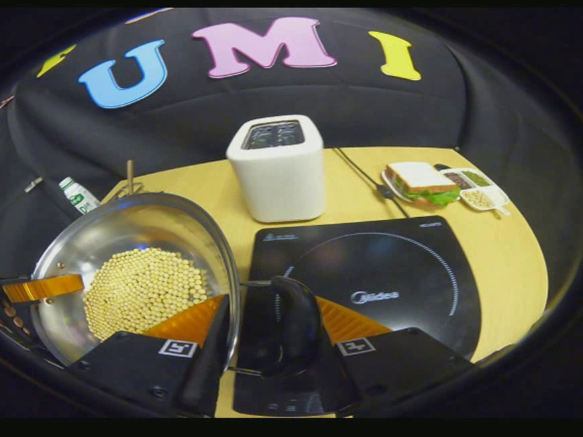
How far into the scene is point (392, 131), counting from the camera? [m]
approximately 0.554 metres
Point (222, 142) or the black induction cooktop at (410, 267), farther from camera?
point (222, 142)
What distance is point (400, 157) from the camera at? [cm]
approximately 46.9 centimetres
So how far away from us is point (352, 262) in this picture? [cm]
approximately 20.2 centimetres
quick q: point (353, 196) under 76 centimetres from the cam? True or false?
true
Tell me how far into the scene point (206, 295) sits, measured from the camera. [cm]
approximately 16.7 centimetres
